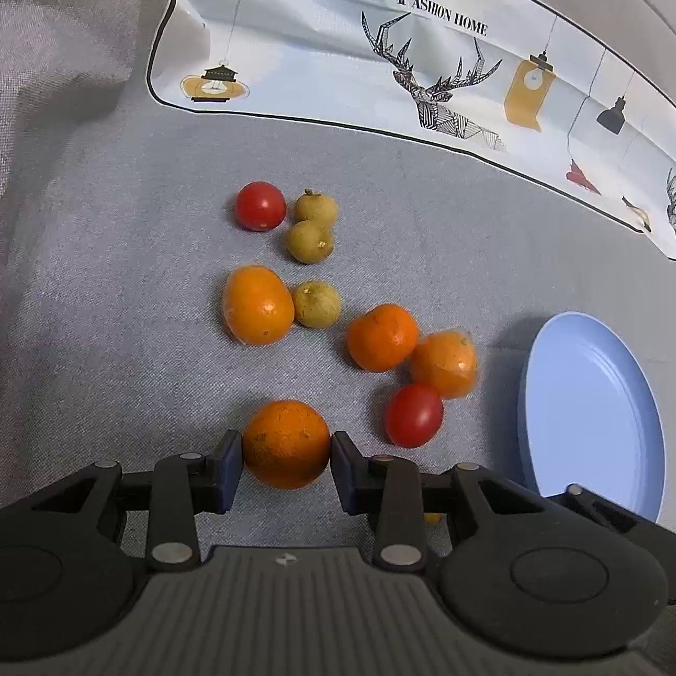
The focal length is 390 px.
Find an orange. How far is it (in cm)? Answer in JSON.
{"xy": [286, 445], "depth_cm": 13.8}
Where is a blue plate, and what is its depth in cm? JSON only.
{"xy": [588, 417], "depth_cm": 23.2}
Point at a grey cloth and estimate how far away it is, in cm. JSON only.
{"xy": [62, 242], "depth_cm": 19.1}
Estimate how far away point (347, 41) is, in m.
0.329
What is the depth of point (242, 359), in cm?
20.1
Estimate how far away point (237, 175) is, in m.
0.258
